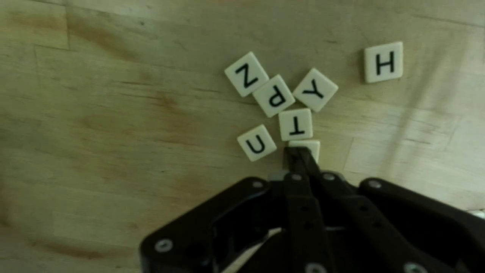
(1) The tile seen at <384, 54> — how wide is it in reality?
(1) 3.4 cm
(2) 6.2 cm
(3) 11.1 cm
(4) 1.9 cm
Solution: (4) 1.9 cm
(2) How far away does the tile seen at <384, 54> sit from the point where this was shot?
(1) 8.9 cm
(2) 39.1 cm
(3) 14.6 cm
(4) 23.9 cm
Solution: (3) 14.6 cm
